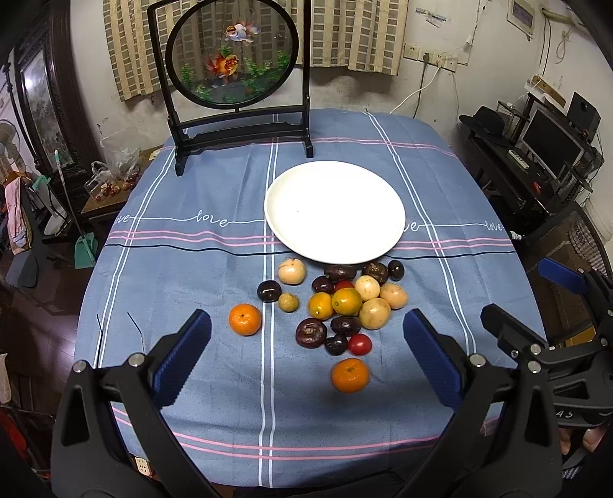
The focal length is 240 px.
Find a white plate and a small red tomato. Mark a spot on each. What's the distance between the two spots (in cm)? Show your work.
White plate: pixel (333, 211), depth ≈ 44.2 cm
Small red tomato: pixel (360, 344), depth ≈ 28.2 cm
Offset across the image ≈ 19.4 cm
Depth offset = 44.2 - 28.2 = 16.0 cm
Straight-line distance = √(offset across the image² + depth offset²) = √(19.4² + 16.0²) = 25.1 cm
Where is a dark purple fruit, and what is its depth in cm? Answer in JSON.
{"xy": [311, 332], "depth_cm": 29.7}
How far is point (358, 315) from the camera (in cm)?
30.7
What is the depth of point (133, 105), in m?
0.914
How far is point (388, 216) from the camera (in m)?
0.431
